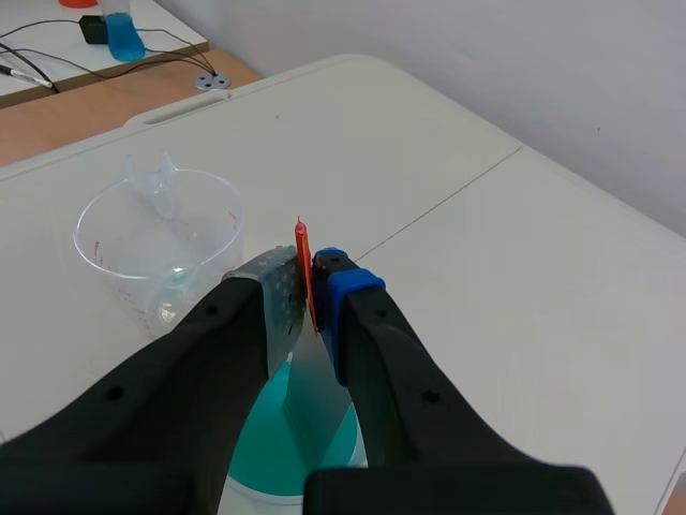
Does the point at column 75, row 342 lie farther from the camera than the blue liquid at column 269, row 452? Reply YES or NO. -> YES.
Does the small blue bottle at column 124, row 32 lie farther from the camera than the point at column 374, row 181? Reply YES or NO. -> YES.
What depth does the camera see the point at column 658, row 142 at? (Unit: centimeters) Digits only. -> 45.4
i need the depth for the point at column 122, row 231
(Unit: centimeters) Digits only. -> 26.7
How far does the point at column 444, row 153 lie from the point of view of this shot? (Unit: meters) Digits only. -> 0.459
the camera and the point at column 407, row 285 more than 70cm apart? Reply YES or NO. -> NO.
